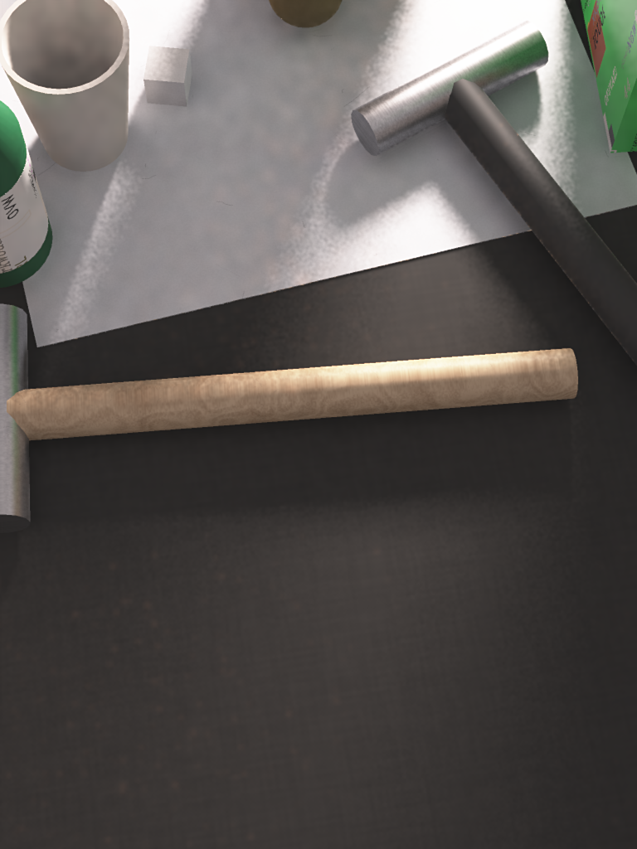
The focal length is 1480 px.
Let me know the depth of the cube seen at 167,75. [cm]
=> 78.7
Need depth of the hammer seen at 508,161 from the camera. [cm]
=> 76.6
The hammer seen at 508,161 to the spot at pixel 137,502, how far in cm?
=> 25.9
